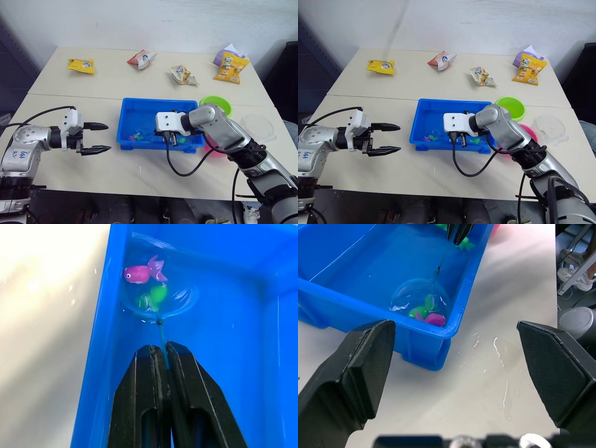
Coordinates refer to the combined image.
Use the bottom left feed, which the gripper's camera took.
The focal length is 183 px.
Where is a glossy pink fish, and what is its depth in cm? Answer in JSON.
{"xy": [139, 272], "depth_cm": 16.3}
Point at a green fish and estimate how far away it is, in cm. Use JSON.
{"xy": [153, 296], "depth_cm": 16.4}
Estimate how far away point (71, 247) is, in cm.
18.7
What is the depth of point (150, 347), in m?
0.082
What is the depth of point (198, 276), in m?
0.189
